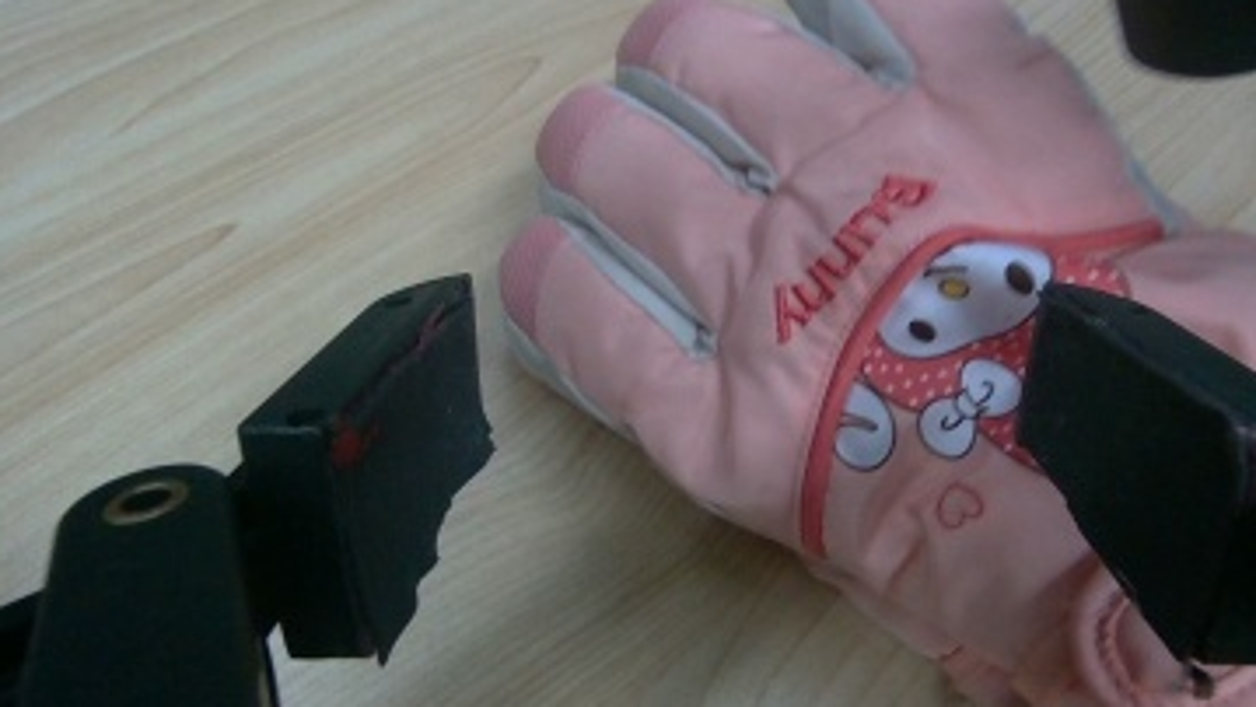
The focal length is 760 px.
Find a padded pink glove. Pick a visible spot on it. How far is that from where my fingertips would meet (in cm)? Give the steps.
Where the fingertips would meet: pixel (747, 352), depth ~ 11.4 cm
Padded pink glove: pixel (827, 187), depth ~ 10.8 cm
Forward = object depth - fingertip depth = 10.8 - 11.4 = -0.6 cm
Right of the fingertips ~ 1.1 cm
Down from the fingertips ~ -2.4 cm
Straight-line distance = sqrt(forward**2 + right**2 + down**2) = sqrt((-0.6)**2 + 1.1**2 + (-2.4)**2) = 2.7 cm
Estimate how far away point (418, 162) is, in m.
0.210
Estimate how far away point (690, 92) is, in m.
0.136
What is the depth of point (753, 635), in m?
0.161
